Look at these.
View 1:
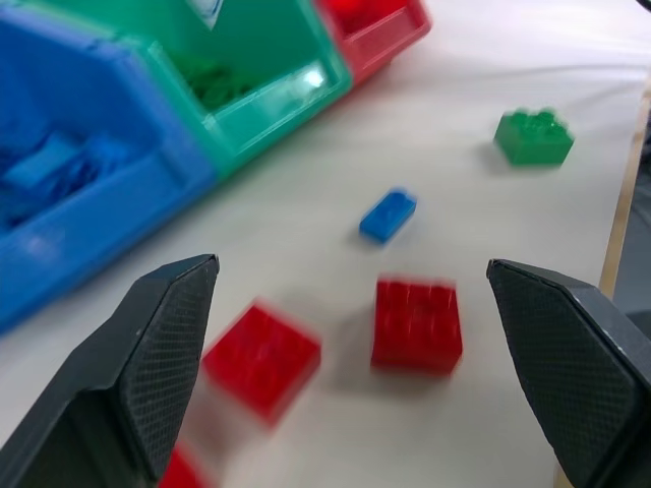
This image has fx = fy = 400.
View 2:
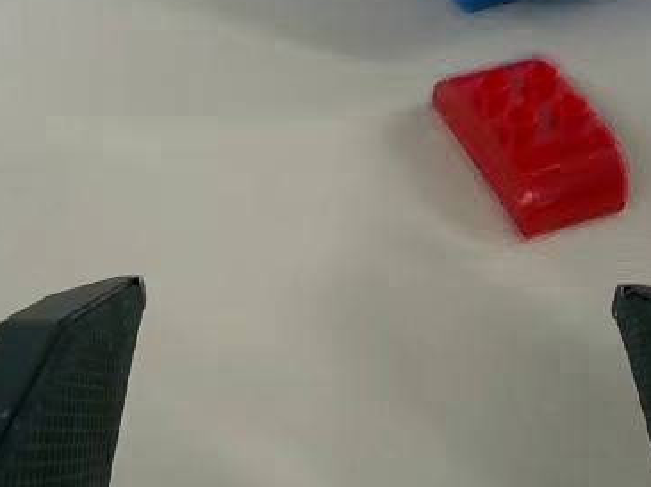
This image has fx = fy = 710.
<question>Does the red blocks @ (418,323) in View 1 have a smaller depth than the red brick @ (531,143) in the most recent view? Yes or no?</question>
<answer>yes</answer>
